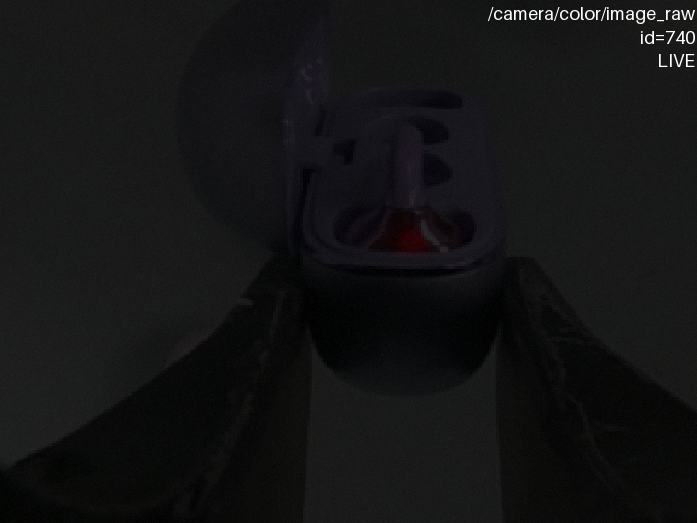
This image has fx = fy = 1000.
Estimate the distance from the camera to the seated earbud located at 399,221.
5.0 inches

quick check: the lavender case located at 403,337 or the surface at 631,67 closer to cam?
the lavender case located at 403,337

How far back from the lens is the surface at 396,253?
4.9 inches

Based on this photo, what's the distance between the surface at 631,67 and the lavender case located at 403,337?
13.2 inches

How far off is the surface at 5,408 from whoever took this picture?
15.8 inches

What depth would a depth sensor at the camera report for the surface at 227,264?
16.1 inches

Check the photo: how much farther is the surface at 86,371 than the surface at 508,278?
10.7 inches

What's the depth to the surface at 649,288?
15.1 inches

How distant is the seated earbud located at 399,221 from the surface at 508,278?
0.7 inches

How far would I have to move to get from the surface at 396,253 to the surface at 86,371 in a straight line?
11.8 inches

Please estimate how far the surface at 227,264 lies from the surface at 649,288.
6.6 inches

